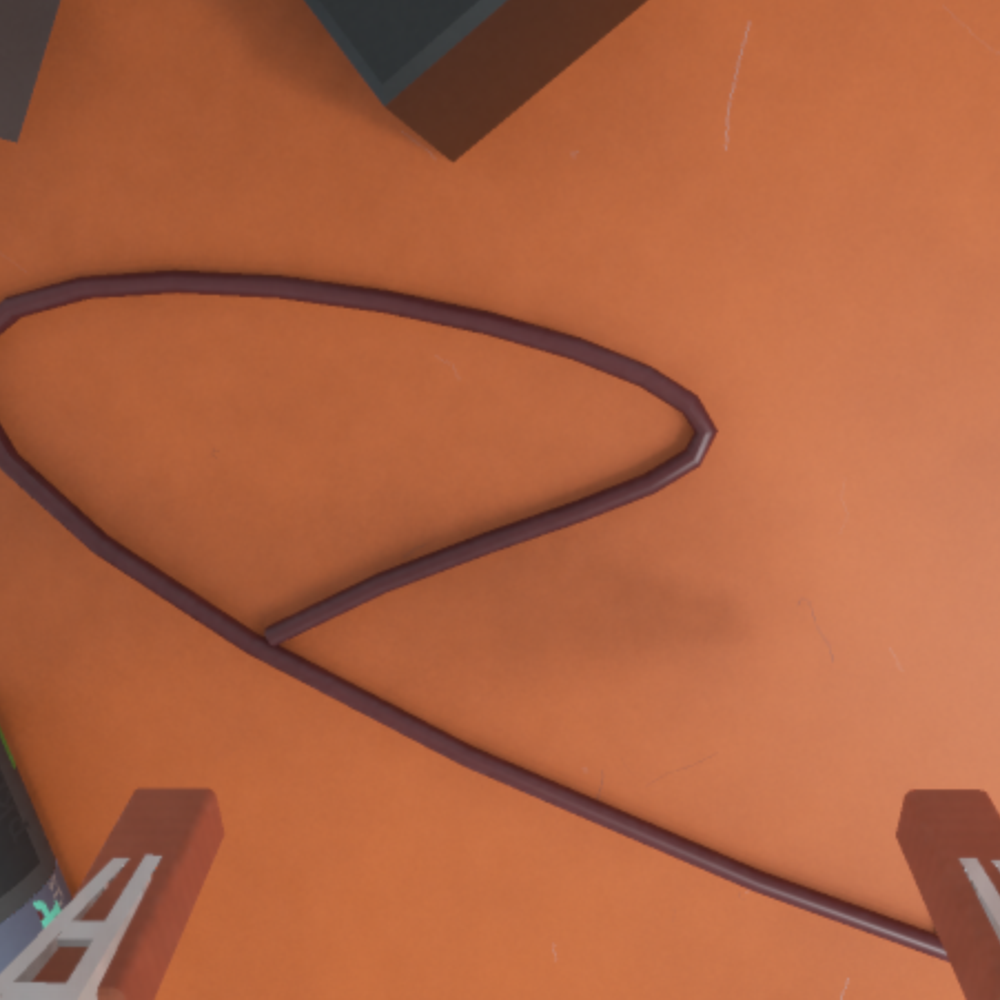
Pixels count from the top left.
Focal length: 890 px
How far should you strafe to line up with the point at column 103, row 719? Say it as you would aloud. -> Left: three inches
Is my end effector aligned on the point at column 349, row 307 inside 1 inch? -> Nope
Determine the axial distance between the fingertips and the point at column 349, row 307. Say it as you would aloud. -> Two inches
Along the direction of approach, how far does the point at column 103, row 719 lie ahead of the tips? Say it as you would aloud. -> Two inches
